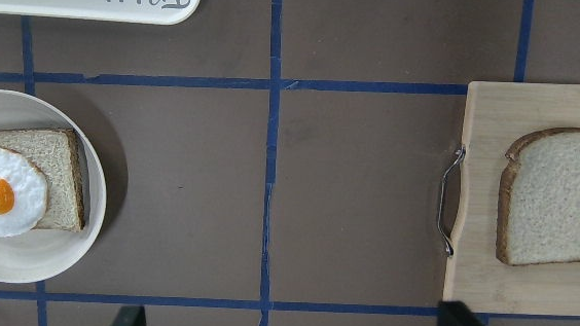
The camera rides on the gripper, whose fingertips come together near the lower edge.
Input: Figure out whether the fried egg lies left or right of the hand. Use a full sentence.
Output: To line up with the fried egg, the gripper must shift left.
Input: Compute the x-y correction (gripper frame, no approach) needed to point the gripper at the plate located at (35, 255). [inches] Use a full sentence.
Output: The sideways and vertical offset from the gripper's axis to the plate located at (35, 255) is 9.5 inches to the left and 3.9 inches down.
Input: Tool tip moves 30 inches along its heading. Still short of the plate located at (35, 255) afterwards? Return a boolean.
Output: False
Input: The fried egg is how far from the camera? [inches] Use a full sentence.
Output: The fried egg sits 18.3 inches from the camera.
